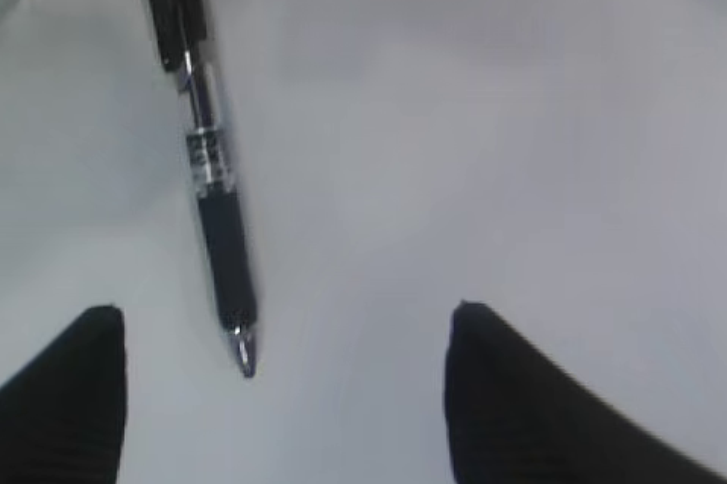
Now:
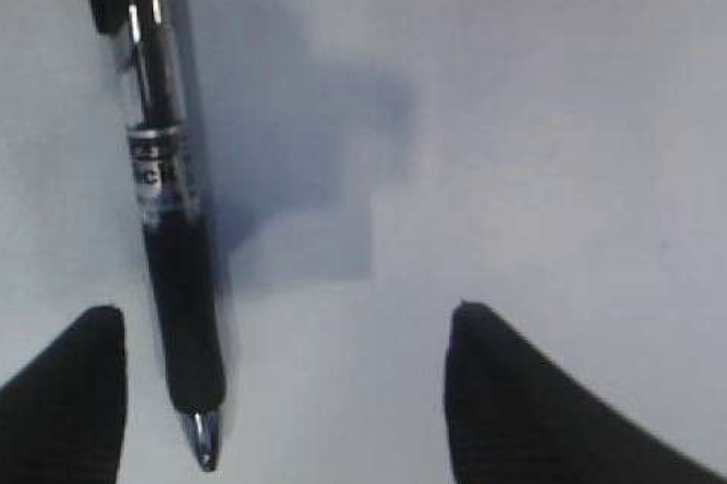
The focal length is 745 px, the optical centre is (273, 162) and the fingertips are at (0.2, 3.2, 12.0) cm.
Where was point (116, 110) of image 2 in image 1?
[175, 122]
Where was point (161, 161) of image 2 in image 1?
[208, 148]
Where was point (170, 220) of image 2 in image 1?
[214, 188]
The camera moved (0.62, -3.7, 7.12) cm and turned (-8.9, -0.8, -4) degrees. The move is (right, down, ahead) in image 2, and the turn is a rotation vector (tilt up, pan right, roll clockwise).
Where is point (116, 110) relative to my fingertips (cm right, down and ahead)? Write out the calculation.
In image 1: (175, 122)
Lens distortion: small
With the camera's turn undone = (175, 122) rotated by (8.9, 0.8, 4) degrees = (191, -2)
Parallax in y = -2 - 110 = -112 px
Pixels from centre = -2 - 162 = -164 px
Depth = (focal length · move down - pixels from centre · move ahead) / parallax = (745 · (-3.7) - (-164) · 7.12) / (-112) = (-2756.5 - (-1167.68)) / (-112) = -1588.82 / (-112) = 14.2 cm
Right of the camera = (x - centre x) · depth / focal length = (116 - 273) · 14.2 / 745 = -3.0 cm
Down from the camera = (y - centre y) · depth / focal length = (110 - 162) · 14.2 / 745 = -1.0 cm
From the fingertips = (right, down, depth) - fingertips = (-3.0, -1.0, 14.2) - (0.2, 3.2, 12.0) = (-3.2, -4.2, 2.2) cm
Is that point where the fingertips would close? no
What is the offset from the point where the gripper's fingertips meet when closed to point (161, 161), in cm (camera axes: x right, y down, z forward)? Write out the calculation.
In image 1: (208, 148)
Lens distortion: small
With the camera's turn undone = (208, 148) rotated by (8.9, 0.8, 4) degrees = (223, 27)
Parallax in y = 27 - 161 = -134 px
Pixels from centre = 27 - 162 = -135 px
Depth = (focal length · move down - pixels from centre · move ahead) / parallax = (745 · (-3.7) - (-135) · 7.12) / (-134) = (-2756.5 - (-961.2)) / (-134) = -1795.3 / (-134) = 13.4 cm
Right of the camera = (x - centre x) · depth / focal length = (161 - 273) · 13.4 / 745 = -2.0 cm
Down from the camera = (y - centre y) · depth / focal length = (161 - 162) · 13.4 / 745 = 0.0 cm
From the fingertips = (right, down, depth) - fingertips = (-2.0, 0.0, 13.4) - (0.2, 3.2, 12.0) = (-2.2, -3.2, 1.4) cm
Is that point where the fingertips would close? no
